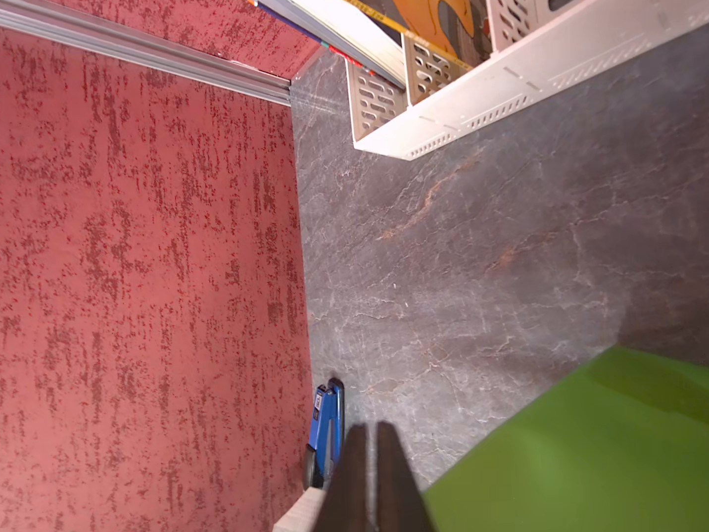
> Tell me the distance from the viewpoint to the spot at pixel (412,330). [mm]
417 mm
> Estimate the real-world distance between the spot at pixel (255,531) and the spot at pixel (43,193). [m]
0.570 m
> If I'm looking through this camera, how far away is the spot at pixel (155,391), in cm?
52.2 cm
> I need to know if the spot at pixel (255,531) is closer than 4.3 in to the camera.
yep
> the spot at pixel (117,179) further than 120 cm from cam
nope
